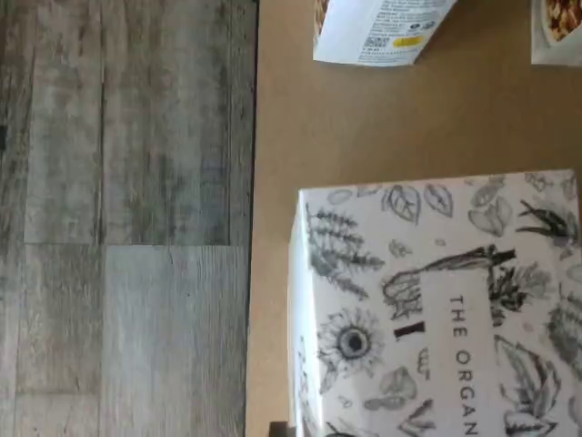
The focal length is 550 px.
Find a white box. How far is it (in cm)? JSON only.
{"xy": [362, 32], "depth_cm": 27.1}
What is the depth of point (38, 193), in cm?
37.1
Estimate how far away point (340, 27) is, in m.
0.269
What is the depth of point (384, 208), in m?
0.125
